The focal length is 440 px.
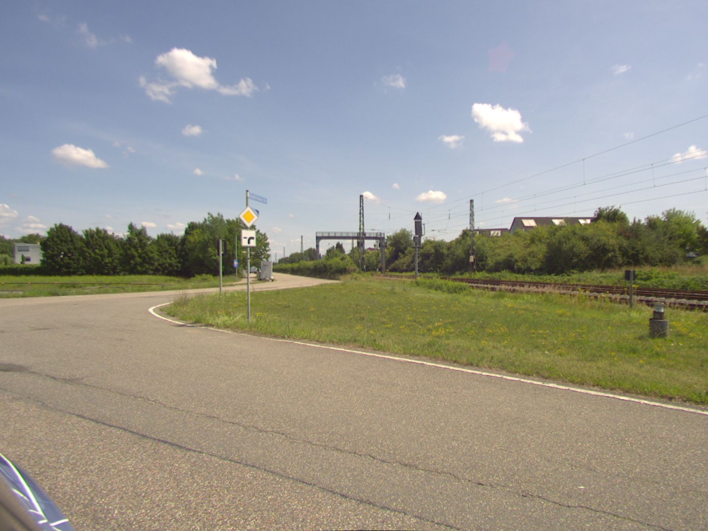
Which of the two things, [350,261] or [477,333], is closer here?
[477,333]

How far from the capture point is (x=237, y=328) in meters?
10.9

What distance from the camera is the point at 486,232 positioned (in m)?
75.5

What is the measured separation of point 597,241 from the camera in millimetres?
45717

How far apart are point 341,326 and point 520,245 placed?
193 feet

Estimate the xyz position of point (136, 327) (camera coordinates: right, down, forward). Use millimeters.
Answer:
(-5152, 1439, 10750)

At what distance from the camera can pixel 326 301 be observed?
65.5 ft

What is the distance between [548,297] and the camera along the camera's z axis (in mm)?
21024

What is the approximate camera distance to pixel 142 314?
1441 centimetres

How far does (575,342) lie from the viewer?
8.48m

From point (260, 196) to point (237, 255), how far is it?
55518 mm

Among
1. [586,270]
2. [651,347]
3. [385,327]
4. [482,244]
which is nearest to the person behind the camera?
[651,347]

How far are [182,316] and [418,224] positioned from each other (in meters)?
29.0

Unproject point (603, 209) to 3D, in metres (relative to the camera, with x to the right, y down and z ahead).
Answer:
(33.54, -7.36, 57.84)

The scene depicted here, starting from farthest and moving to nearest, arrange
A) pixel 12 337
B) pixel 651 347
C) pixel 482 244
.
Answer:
pixel 482 244 → pixel 12 337 → pixel 651 347

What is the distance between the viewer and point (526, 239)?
215 ft

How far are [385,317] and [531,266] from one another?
145 feet

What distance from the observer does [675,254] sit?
150 feet

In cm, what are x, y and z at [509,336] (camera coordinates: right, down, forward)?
(328, 145, 920)

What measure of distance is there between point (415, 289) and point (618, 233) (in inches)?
1167

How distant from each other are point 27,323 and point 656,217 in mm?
58234

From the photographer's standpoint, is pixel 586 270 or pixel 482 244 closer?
pixel 586 270
